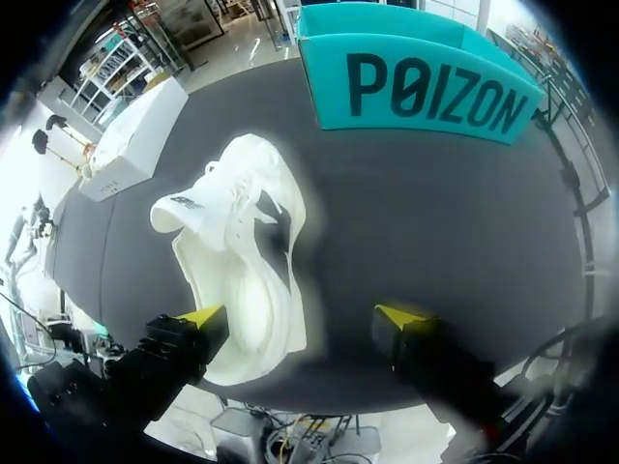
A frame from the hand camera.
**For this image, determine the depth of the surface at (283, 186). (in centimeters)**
About 21.2 cm from the camera.

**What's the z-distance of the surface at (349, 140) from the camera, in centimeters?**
Maybe 27.2 cm.

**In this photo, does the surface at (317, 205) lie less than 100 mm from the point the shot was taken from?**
no

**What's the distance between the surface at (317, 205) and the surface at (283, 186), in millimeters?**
Looks like 59 mm.

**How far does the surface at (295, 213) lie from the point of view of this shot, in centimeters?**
22.8 cm or so.

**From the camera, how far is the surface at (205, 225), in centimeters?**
I'd estimate 12.4 cm.

